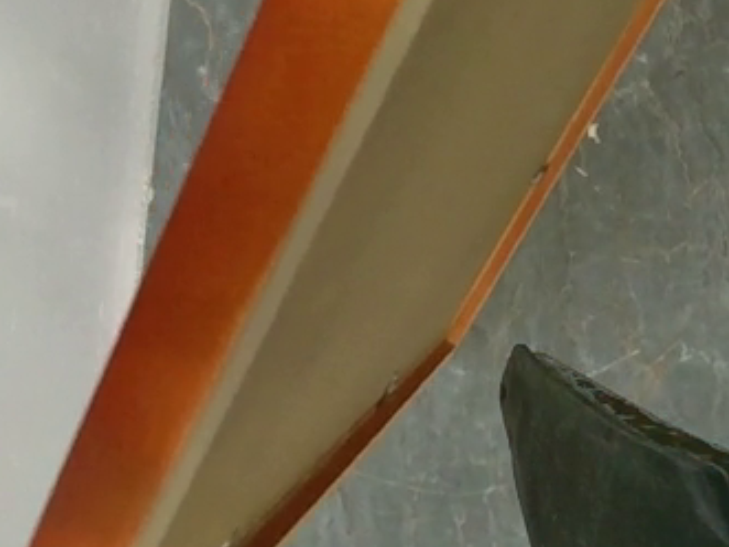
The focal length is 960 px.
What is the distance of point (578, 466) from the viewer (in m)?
0.123

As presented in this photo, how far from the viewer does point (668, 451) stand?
0.106 metres

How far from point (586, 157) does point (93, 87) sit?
1.235ft

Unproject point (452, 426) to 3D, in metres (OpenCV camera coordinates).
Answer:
(0.052, 0.094, 0.604)

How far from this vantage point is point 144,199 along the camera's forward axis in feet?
2.475

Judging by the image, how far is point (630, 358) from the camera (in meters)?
0.541

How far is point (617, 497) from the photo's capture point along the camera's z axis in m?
0.112

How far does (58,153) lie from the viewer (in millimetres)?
698

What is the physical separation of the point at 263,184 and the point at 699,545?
78mm

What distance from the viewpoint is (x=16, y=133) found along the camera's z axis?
66.4 cm

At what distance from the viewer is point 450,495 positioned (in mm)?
608

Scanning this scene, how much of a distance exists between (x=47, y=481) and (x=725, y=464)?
2.359 ft

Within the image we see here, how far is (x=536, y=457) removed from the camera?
140mm

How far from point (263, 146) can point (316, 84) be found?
0.012 meters

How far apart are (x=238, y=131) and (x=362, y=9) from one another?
0.026 meters

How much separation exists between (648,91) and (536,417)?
42.4 centimetres

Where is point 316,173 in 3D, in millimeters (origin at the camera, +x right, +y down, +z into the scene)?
(-8, -15, 141)

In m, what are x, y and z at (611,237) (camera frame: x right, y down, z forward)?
(0.132, -0.020, 0.544)
